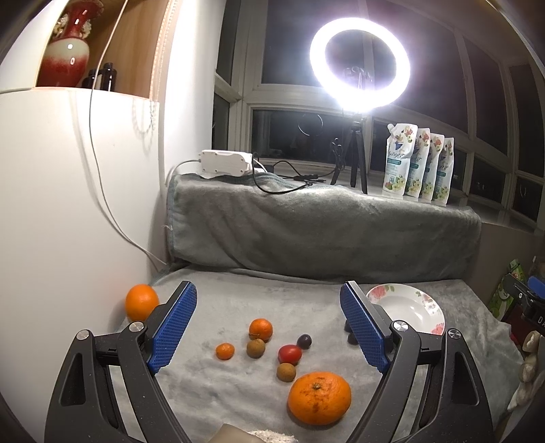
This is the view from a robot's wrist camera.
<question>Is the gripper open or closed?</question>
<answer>The gripper is open, with its blue-padded fingers spread apart.</answer>
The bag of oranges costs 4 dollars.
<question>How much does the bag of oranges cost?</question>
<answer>The bag of oranges costs 4 dollars.</answer>
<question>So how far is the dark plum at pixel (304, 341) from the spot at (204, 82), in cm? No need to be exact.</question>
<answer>72</answer>
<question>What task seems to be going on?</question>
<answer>The robot seems to be set up to pick up fruit from the cloth-covered table, perhaps to put on the plate.</answer>
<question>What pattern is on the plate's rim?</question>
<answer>Red floral pattern</answer>
